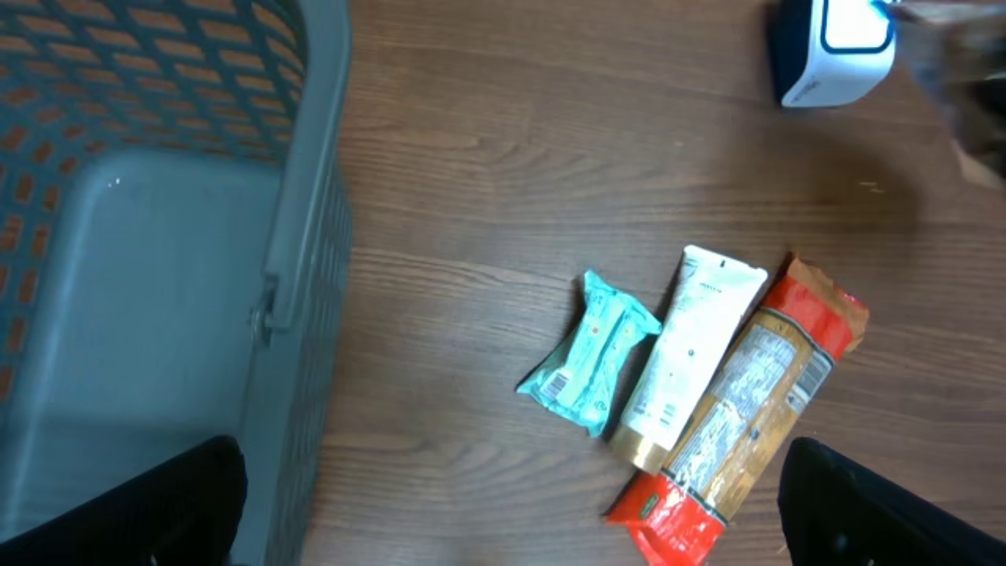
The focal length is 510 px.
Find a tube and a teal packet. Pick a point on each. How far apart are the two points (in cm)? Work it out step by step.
Tube: at (720, 282), depth ≈ 46.3 cm
Teal packet: at (571, 384), depth ≈ 44.3 cm
Offset across the image ≈ 16.5 cm
Depth offset = 46.3 - 44.3 = 2.0 cm
Straight-line distance = √(offset across the image² + depth offset²) = √(16.5² + 2.0²) = 16.6 cm
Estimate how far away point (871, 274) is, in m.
0.515
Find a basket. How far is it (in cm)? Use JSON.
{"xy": [176, 209], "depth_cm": 45.1}
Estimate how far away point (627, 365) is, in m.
0.475
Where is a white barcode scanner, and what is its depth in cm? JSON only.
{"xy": [829, 33], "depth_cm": 46.8}
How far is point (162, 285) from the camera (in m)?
0.442
